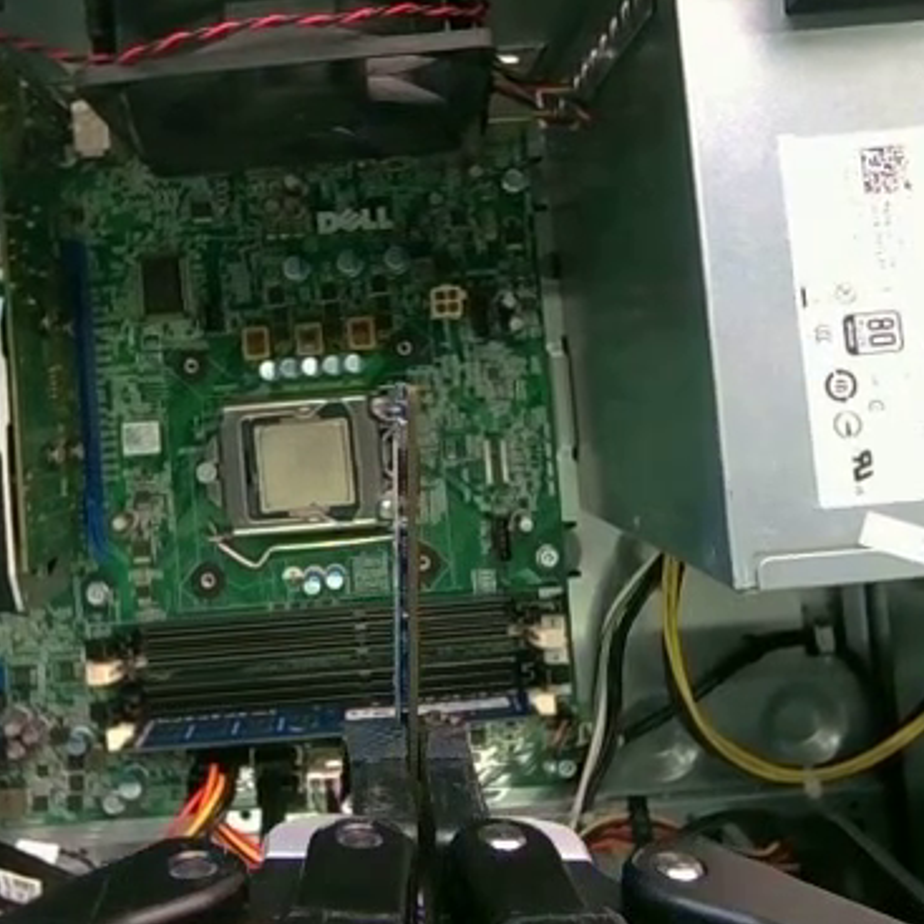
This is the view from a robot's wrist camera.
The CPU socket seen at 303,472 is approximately 0.05 m in width.
